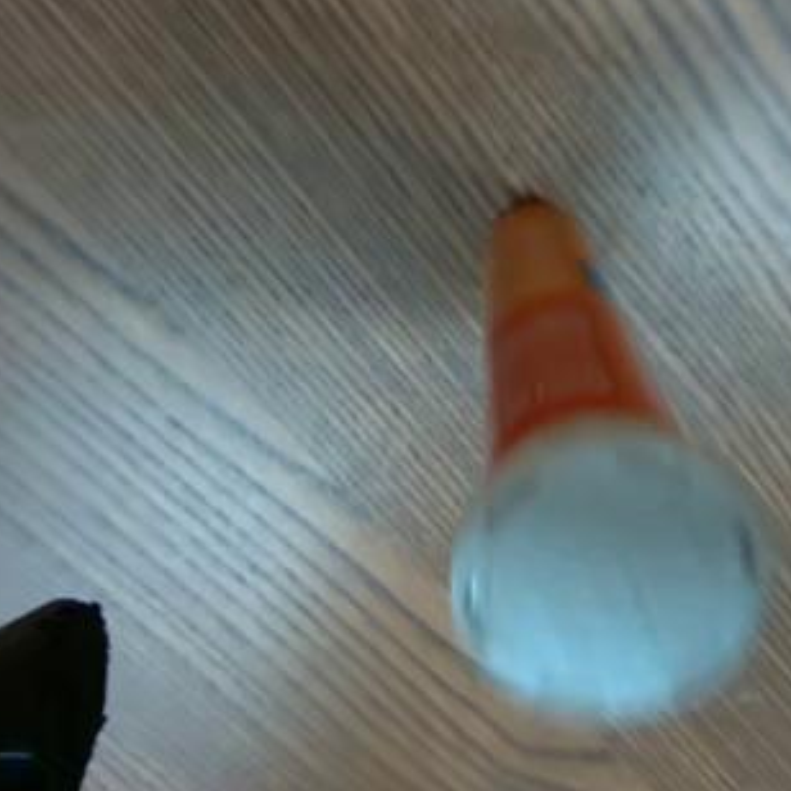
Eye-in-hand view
Q: Jaw opening for the white cap at 609,556? Roughly is fine. Tell me briefly.
A: 3 cm, roughly.
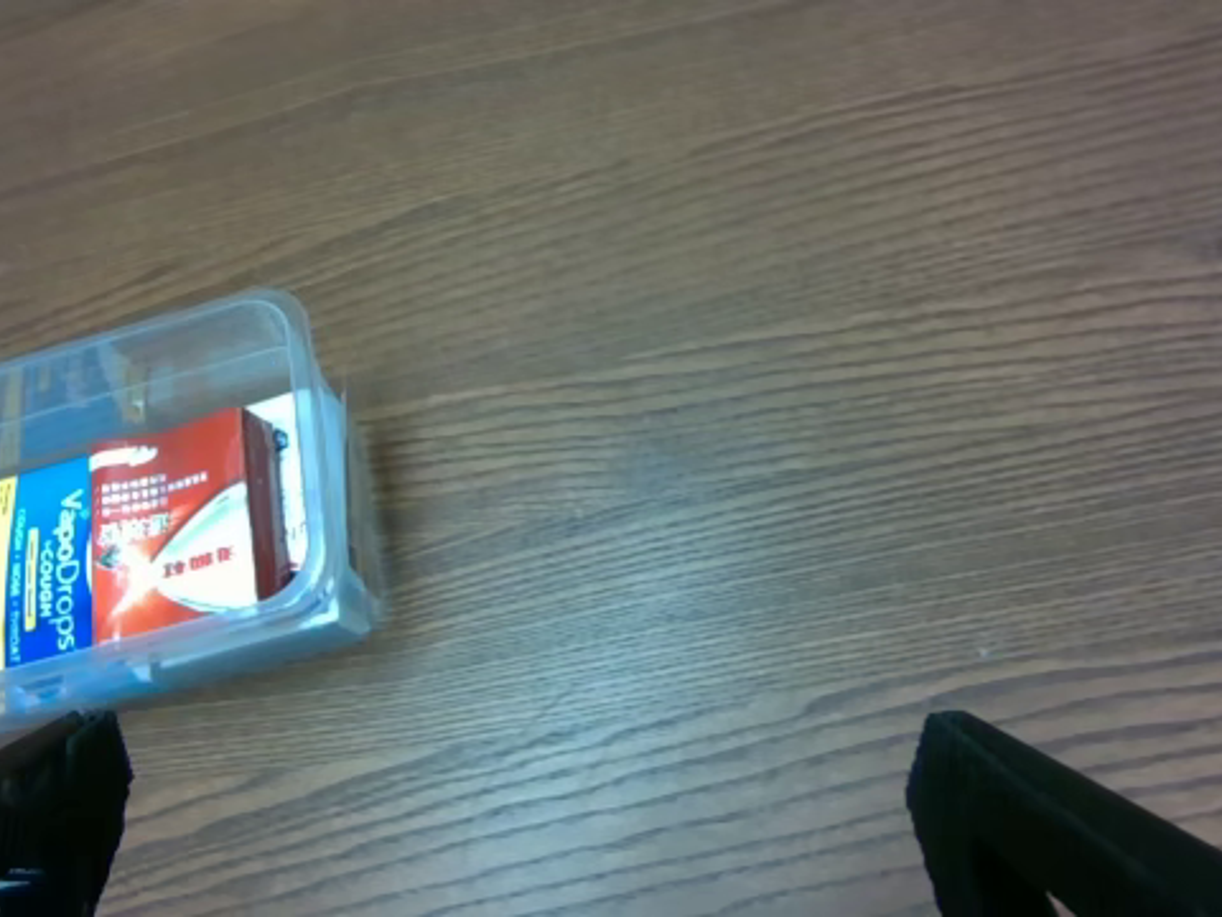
Q: Jaw opening for the red box at 189,551? Roughly is fine. Tell me briefly.
A: 8 cm, roughly.
